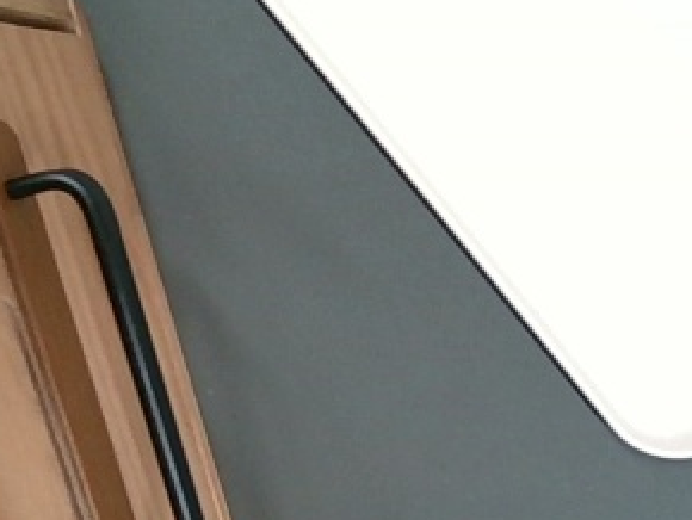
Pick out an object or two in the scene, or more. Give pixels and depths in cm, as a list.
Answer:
- bottom handle (153, 392): 32.4 cm

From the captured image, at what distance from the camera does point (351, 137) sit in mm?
430

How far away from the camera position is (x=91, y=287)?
0.361 metres

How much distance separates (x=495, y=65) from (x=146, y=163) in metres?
0.167

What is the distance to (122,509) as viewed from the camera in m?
0.339

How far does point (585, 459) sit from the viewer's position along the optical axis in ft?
1.451

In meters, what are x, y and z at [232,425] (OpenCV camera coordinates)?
(-0.058, 0.085, 0.462)

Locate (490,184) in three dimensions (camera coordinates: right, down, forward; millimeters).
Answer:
(64, -33, 424)

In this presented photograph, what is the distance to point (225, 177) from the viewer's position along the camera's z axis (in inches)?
17.35

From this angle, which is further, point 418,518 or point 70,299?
point 418,518

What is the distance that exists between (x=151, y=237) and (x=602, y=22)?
0.737 feet

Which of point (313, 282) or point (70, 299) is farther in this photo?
point (313, 282)

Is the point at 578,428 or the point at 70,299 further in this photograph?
the point at 578,428

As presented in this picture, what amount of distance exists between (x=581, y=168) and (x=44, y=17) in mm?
241

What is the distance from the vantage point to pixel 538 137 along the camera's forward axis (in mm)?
419

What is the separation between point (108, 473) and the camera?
334 mm

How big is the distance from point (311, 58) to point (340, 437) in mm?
182

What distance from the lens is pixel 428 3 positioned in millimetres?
415
